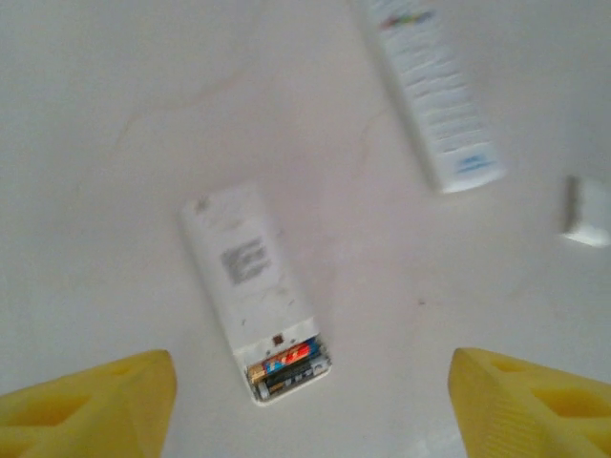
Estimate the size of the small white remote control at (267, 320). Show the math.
Real size ≈ 12.7 cm
Endpoints: (216, 192), (296, 389)
Size in pixels = sqrt((296 - 216)^2 + (389 - 192)^2) = 213 px
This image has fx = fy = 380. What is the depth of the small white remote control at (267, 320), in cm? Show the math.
Distance from the camera = focal length * real size / size in pixels = 380 * 12.7 / 213 = 22.7 cm
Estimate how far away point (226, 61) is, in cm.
26.6
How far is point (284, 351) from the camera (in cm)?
22.1
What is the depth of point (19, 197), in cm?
22.0
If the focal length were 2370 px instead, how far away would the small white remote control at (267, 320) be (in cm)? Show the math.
Distance from the camera = focal length * real size / size in pixels = 2370 * 12.7 / 213 = 141.3 cm
